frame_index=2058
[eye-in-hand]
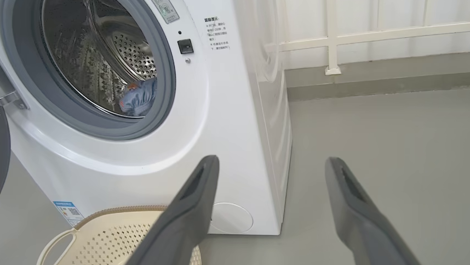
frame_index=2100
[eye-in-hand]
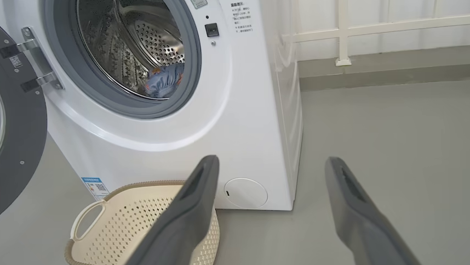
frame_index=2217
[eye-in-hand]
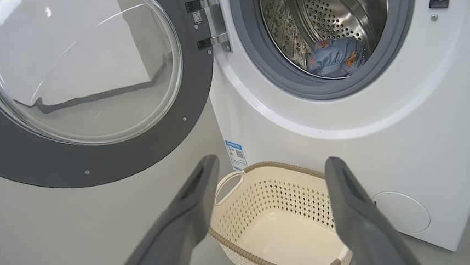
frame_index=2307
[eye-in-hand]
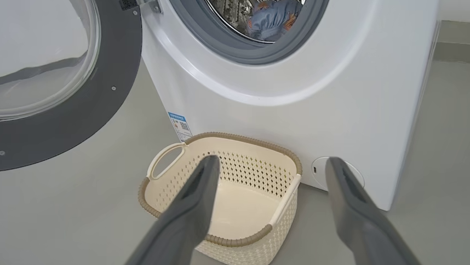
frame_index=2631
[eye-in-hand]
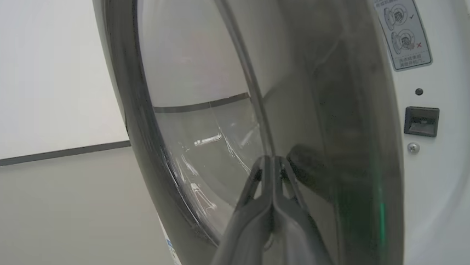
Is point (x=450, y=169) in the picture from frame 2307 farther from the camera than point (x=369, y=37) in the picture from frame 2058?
no

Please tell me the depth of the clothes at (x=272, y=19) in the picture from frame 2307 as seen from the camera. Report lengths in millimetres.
498

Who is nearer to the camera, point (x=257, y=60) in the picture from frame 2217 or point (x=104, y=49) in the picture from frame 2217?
point (x=104, y=49) in the picture from frame 2217

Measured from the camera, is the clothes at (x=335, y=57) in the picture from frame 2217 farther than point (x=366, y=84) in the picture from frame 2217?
yes

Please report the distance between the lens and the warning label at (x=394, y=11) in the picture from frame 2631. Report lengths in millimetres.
131

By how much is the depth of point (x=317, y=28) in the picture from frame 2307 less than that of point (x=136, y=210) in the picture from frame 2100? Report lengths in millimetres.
317

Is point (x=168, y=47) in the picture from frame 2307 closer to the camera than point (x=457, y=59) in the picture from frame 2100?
yes

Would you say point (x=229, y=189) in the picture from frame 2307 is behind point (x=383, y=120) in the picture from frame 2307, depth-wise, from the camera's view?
yes

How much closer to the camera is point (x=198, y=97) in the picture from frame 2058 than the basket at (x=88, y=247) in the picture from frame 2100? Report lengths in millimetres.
130

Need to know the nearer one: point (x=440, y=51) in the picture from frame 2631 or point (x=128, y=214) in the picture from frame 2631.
point (x=440, y=51) in the picture from frame 2631

